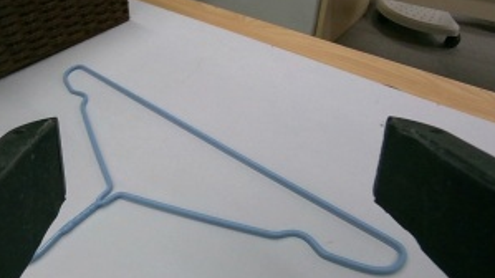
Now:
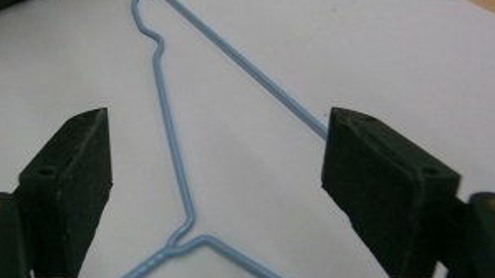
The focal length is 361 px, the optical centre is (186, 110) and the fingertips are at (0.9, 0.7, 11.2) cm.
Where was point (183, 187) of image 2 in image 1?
[104, 171]
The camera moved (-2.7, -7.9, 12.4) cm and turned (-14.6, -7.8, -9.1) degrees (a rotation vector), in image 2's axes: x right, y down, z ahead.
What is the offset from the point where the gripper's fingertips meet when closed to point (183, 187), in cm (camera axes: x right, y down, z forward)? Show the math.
In image 1: (104, 171)
Lens distortion: small
Corrected for the turn = (104, 171) rotated by (14.6, 7.8, 9.1) degrees = (154, 69)
Parallax in y = 69 - 187 = -118 px
Pixels from centre = 69 - 110 = -41 px
Depth = (focal length * move down - pixels from centre * move ahead) / parallax = (361 * (-7.9) - (-41) * 12.4) / (-118) = (-2851.9 - (-508.4)) / (-118) = -2343.5 / (-118) = 19.9 cm
Right of the camera = (x - centre x) * depth / focal length = (183 - 186) * 19.9 / 361 = -0.2 cm
Down from the camera = (y - centre y) * depth / focal length = (187 - 110) * 19.9 / 361 = 4.2 cm
From the fingertips = (right, down, depth) - fingertips = (-0.2, 4.2, 19.9) - (0.9, 0.7, 11.2) = (-1.1, 3.5, 8.7) cm
Between the fingers? no
